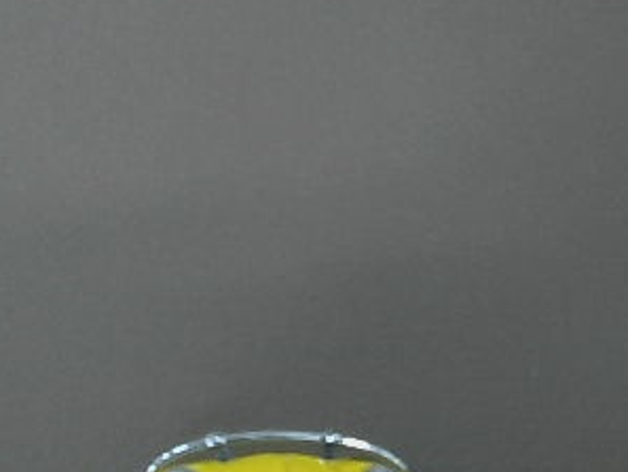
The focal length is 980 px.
Distance of the surface at x=201, y=367 from the lens (centimeters)? No need to be exact. Just the number.
18

Tell me how far it is between the surface at x=603, y=28 and the surface at x=411, y=291. Give it in centimeters. No need to be exact. Just the number.
7

Depth reading at the surface at x=603, y=28 (centimeters)? No need to be exact. Just the number.
21

How far from the surface at x=108, y=445 is the surface at x=335, y=314 (centimeters)? No need to be exact. Just the number.
5

How far off is the surface at x=210, y=89 from whoever took this picture (centimeters)? No need to be exact. Just the number.
19

Given 44 cm, is the surface at x=335, y=314 nearer the camera than that? Answer yes or no.
Yes

